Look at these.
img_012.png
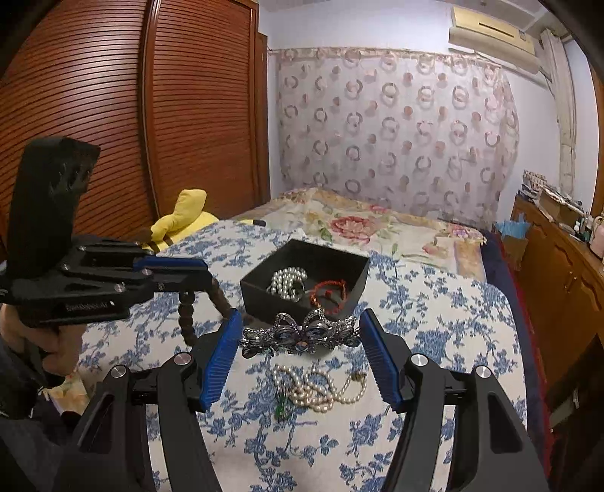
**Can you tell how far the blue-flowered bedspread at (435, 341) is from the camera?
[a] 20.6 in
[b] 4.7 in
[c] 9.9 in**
c

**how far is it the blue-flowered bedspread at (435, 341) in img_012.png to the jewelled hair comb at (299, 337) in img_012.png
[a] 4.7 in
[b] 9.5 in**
b

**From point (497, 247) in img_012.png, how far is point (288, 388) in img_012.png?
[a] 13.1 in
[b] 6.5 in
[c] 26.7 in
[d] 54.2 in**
d

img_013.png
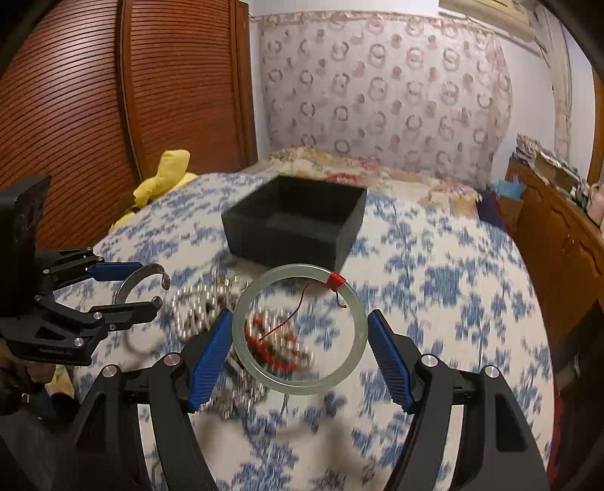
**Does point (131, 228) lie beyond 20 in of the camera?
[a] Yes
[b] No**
b

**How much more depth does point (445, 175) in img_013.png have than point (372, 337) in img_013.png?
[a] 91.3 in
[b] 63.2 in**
b

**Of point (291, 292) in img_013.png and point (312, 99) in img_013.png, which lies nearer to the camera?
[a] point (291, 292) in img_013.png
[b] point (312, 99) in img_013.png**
a

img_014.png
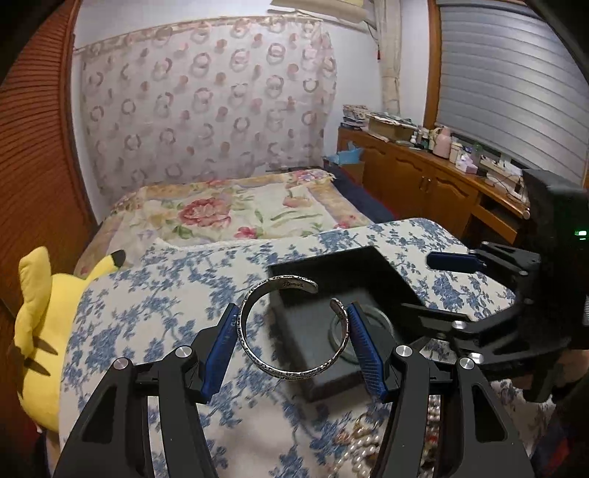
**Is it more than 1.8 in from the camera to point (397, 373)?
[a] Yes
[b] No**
a

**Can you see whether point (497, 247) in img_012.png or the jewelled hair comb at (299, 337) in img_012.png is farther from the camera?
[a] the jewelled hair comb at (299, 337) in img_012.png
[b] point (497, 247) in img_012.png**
b

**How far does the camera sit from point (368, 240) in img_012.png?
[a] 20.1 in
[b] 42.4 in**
b

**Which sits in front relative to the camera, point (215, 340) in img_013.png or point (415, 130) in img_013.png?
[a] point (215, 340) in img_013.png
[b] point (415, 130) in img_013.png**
a

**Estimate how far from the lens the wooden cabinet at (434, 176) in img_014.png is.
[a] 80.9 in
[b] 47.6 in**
b

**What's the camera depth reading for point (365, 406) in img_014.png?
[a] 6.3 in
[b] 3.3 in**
a

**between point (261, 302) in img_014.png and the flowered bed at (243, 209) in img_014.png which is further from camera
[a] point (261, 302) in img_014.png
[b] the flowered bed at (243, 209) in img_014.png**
b

